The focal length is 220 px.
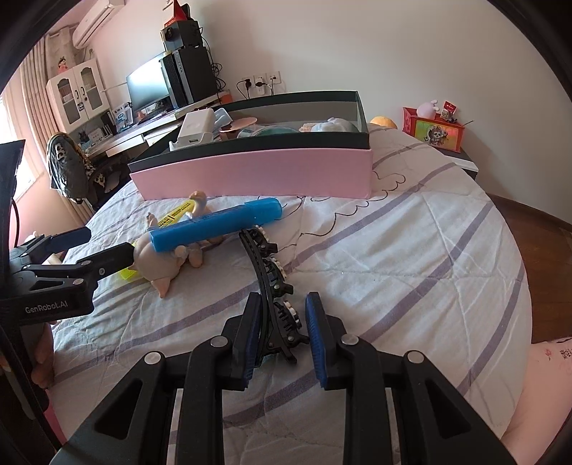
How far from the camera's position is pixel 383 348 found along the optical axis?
0.297 ft

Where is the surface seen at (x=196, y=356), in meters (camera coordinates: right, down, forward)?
(-0.030, 0.041, 0.062)

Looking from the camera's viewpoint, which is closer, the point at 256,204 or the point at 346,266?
the point at 346,266

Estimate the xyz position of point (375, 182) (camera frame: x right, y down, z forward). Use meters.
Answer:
(0.085, -0.048, 0.195)

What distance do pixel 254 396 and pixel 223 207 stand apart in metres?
0.164

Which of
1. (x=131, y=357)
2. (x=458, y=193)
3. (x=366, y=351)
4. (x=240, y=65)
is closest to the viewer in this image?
(x=366, y=351)

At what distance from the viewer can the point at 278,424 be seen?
0.236ft

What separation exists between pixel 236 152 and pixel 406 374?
192mm

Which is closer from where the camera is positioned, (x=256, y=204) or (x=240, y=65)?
(x=256, y=204)

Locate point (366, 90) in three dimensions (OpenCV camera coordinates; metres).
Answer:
(0.466, -0.824, 1.027)

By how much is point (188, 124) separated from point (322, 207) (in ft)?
0.659

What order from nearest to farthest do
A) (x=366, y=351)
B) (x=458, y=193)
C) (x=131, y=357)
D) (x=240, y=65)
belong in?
1. (x=366, y=351)
2. (x=131, y=357)
3. (x=458, y=193)
4. (x=240, y=65)

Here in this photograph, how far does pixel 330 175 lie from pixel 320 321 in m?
0.125

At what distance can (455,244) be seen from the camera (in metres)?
0.126

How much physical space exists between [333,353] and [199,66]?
4.866ft

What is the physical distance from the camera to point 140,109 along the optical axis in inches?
50.78

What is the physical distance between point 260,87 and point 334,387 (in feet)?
4.893

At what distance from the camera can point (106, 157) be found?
125.8cm

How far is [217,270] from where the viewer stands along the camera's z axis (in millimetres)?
148

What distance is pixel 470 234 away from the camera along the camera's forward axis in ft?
0.421

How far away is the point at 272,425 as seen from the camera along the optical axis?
72 mm

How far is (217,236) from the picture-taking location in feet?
0.492

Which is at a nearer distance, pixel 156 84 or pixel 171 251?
pixel 171 251
